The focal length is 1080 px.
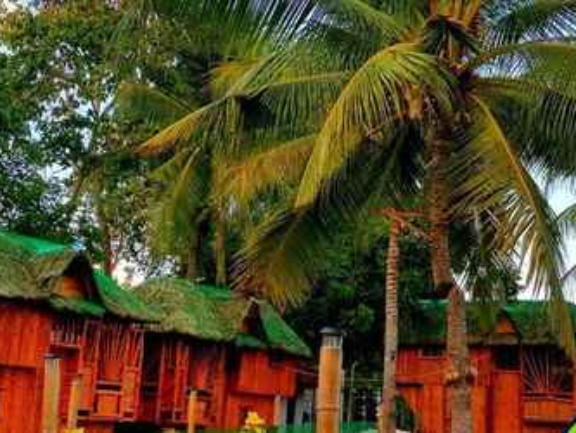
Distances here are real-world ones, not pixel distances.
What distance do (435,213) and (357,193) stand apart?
1.18m

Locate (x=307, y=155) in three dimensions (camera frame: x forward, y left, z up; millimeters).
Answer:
(13449, -237, 768)

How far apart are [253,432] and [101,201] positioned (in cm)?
1811

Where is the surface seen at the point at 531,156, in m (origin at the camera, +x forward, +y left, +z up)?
(13.45, -3.04, 0.74)

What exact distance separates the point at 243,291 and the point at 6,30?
1575 centimetres

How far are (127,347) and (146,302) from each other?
185cm

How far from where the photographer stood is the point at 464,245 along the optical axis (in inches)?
597

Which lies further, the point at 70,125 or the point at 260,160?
the point at 70,125

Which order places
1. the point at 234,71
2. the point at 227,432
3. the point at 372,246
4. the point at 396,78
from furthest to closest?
the point at 372,246 > the point at 227,432 > the point at 234,71 > the point at 396,78

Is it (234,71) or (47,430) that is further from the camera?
(234,71)

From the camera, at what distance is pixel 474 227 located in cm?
1433

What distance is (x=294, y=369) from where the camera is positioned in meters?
29.2

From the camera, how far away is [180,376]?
24207 millimetres

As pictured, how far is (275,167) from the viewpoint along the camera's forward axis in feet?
43.7

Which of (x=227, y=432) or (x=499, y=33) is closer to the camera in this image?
(x=499, y=33)

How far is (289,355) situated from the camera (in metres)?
28.8

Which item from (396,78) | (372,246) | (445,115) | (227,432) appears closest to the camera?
(396,78)

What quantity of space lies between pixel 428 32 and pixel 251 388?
16.7 metres

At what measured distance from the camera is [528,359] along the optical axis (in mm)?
25649

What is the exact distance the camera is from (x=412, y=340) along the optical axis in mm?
27181

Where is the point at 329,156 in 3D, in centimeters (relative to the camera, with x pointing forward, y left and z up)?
(1151, -44, 64)

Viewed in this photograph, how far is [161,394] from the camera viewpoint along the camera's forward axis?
23905 mm

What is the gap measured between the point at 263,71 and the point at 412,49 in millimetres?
1811
